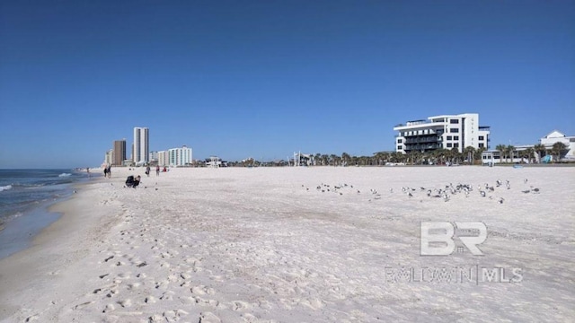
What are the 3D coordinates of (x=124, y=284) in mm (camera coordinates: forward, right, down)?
(5309, -2585, 1958)

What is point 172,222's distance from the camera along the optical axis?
10938 millimetres

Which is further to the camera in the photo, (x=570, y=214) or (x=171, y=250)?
(x=570, y=214)

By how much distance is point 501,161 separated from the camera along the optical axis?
7744 centimetres

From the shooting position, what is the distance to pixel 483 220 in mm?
11086

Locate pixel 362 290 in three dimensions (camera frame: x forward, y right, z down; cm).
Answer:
(522, 117, 201)

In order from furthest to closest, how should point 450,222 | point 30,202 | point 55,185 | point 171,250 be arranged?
point 55,185 → point 30,202 → point 450,222 → point 171,250

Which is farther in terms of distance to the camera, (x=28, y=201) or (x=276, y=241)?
(x=28, y=201)

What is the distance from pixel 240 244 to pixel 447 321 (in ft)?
16.2

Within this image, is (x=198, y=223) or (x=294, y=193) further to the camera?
(x=294, y=193)

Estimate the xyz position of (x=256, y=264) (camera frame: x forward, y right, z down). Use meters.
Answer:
(6.49, -0.60, 1.99)

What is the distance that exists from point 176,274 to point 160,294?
893mm

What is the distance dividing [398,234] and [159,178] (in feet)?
148

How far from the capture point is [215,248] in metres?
7.68

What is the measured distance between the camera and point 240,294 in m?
4.98

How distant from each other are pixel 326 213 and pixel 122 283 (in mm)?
8866

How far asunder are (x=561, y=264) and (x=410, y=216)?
5.44m

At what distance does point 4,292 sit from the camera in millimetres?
5453

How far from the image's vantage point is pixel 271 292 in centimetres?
511

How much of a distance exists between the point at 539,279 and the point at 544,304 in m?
1.22

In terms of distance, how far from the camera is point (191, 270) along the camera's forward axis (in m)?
5.99

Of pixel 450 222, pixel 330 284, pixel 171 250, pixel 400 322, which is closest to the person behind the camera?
pixel 400 322

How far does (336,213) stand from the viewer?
43.1ft
